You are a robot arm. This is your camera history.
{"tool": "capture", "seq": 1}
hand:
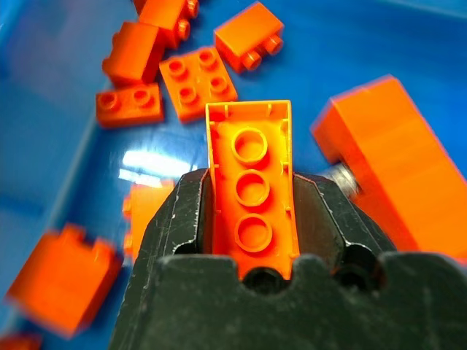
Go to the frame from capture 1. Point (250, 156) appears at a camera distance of 11.2 centimetres.
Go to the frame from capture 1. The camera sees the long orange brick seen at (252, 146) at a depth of 11.3 centimetres.
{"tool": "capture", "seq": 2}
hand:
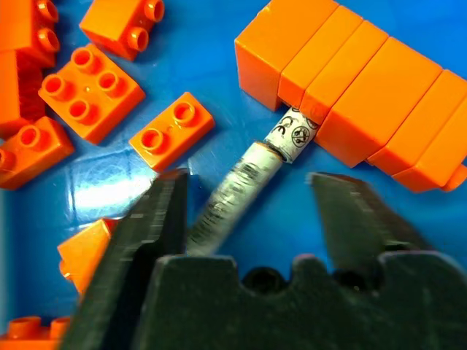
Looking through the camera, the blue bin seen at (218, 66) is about 12.9 centimetres away.
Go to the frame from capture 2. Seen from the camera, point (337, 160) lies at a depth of 11.7 centimetres.
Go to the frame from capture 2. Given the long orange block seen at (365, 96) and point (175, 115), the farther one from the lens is point (175, 115).
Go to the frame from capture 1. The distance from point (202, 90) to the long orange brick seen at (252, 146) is 4.7 centimetres.
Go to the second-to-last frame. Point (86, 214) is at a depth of 12.9 centimetres.
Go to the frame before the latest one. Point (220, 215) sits 10.1 centimetres from the camera.
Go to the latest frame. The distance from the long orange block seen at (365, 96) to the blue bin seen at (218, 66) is 6.6 centimetres.
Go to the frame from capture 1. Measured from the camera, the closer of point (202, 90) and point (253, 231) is point (253, 231).
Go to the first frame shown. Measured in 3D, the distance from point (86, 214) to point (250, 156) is 7.9 centimetres.
